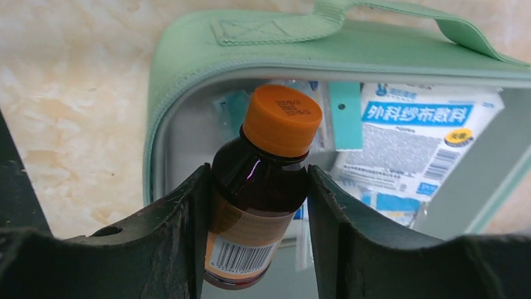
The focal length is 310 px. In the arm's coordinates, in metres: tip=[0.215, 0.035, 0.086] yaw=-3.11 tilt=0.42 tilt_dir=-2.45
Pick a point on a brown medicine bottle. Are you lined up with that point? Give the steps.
Brown medicine bottle: at (263, 172)
Where the gripper would land: (260, 174)
Gap right in the image ~ -0.006 m
Gap up in the image ~ 0.022 m
Image right, in the arm's axes = (cos(yaw), sin(yaw)) = (cos(-3.11), sin(-3.11)) = (-1.000, -0.032)
Image up, in the arm's axes = (-sin(yaw), cos(yaw)) = (0.032, -1.000)
Move = gap right * image right + gap up * image up = -0.006 * (-1.000, -0.032) + 0.022 * (0.032, -1.000) = (0.007, -0.022) m
Target = tip + move = (0.215, 0.035) + (0.007, -0.022) = (0.222, 0.013) m
Length of the move = sqrt(0.007**2 + (-0.022)**2) = 0.023 m
Lined up (within 0.02 m)? 0.023 >= 0.02, so no
